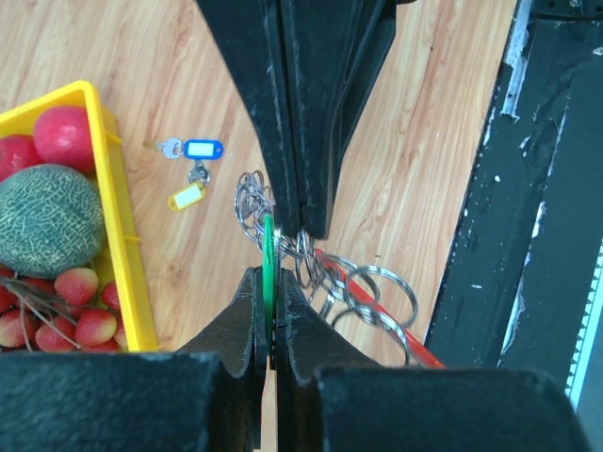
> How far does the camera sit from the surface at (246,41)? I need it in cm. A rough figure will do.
about 10cm
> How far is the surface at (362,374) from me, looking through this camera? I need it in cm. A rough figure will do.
about 3cm
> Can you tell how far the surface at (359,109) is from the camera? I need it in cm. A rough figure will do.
about 14cm
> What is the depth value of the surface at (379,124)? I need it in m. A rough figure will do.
about 0.44m
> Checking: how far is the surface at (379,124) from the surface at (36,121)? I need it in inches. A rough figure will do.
about 15in
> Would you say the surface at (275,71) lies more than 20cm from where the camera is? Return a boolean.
false
